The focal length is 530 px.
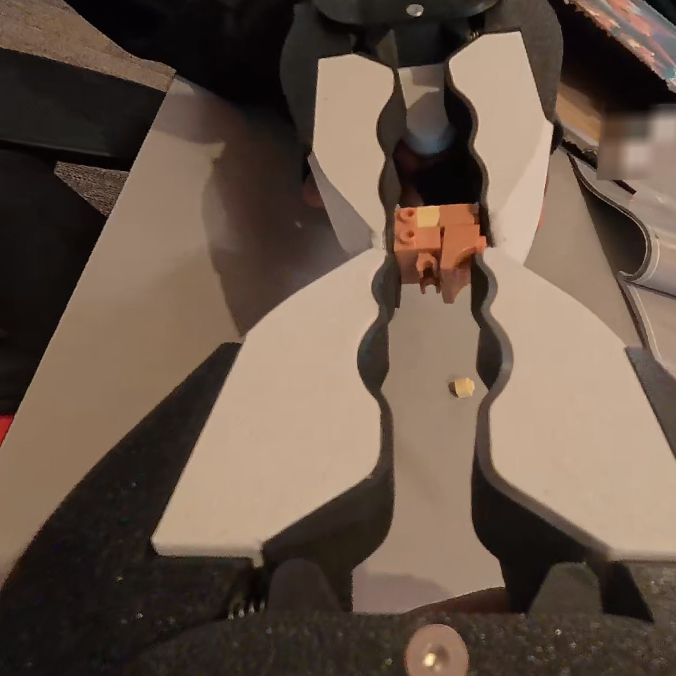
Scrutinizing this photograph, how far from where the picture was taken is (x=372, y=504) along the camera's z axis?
0.241 feet

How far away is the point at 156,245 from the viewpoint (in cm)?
24.8

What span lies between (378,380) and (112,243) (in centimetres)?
17.3

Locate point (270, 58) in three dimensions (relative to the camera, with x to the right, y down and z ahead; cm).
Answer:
(-3.3, -15.3, 28.7)

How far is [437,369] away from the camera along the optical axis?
0.856 ft

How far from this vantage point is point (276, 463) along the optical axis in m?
0.08

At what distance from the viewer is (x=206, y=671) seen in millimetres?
54

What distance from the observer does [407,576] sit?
0.669ft

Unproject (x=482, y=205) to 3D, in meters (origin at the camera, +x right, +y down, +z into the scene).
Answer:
(0.042, -0.038, 0.142)

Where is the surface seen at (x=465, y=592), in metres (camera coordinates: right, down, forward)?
(0.051, 0.097, 0.207)

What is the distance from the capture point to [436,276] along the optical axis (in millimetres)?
144

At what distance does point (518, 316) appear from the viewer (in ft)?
0.32

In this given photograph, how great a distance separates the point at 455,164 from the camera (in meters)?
0.21
